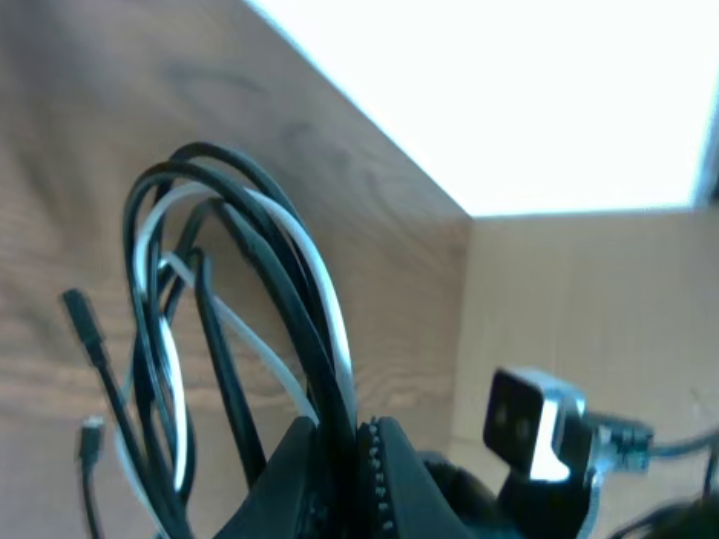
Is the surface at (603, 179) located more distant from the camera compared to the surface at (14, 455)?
yes

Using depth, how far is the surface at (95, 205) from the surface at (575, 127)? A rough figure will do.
They're about 0.52 m apart.

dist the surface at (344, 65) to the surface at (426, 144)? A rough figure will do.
Approximately 0.20 m.

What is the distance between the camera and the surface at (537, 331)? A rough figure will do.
About 0.86 m from the camera.

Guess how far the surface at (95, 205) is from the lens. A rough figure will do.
I'd say 0.31 m.

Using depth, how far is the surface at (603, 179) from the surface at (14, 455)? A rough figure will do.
About 0.75 m, straight-line.

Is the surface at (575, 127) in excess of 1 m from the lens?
no

